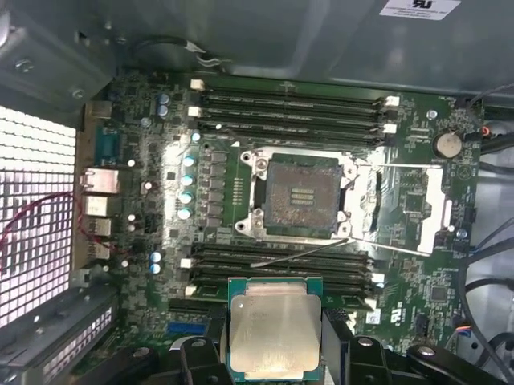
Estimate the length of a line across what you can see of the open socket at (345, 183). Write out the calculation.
Actual span ~ 7.0 cm
Endpoints: (341, 238), (348, 153)
Apparent span = sqrt((348 - 341)**2 + (238 - 153)**2) = 85 px
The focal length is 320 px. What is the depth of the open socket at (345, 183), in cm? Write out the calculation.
Distance = focal length * actual span / apparent span = 320 * 7.0 / 85 = 26.4 cm
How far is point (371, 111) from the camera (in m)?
0.255
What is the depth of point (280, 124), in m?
0.255
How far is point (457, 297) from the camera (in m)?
0.266
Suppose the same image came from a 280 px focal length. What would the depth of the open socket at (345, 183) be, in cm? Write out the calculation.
Distance = focal length * actual span / apparent span = 280 * 7.0 / 85 = 23.1 cm
